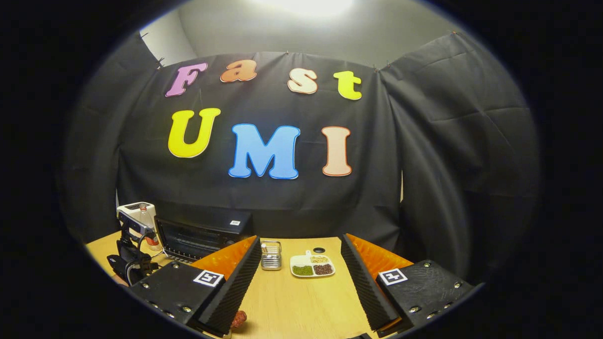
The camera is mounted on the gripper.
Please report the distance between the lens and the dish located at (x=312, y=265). Approx. 47.2 centimeters.
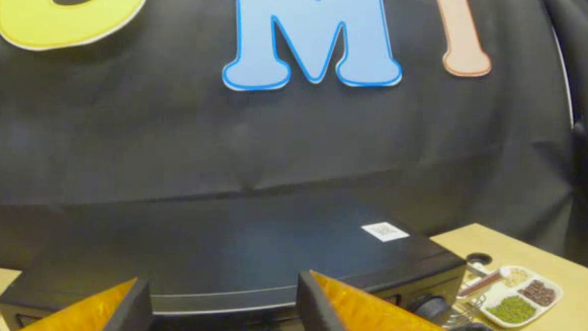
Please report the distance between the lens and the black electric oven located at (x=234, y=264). Approx. 23.6 centimeters.
